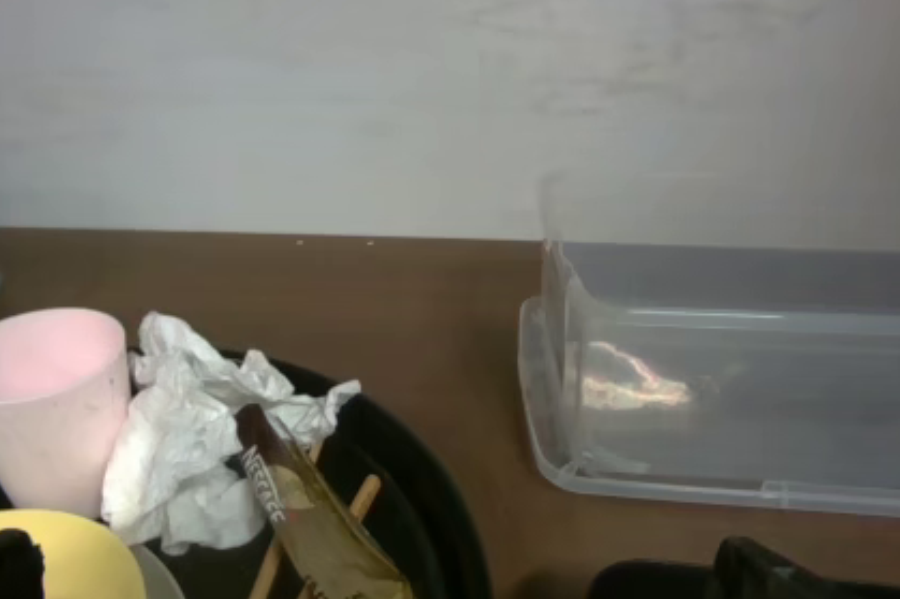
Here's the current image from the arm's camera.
Given the pink cup at 35,372 and the gold-brown wrapper at 364,593, which one is farther from the end-effector's fingertips?
=> the pink cup
Measured directly from the gripper's fingertips, is the white napkin at 177,497 more than 0.098 m away?
=> yes
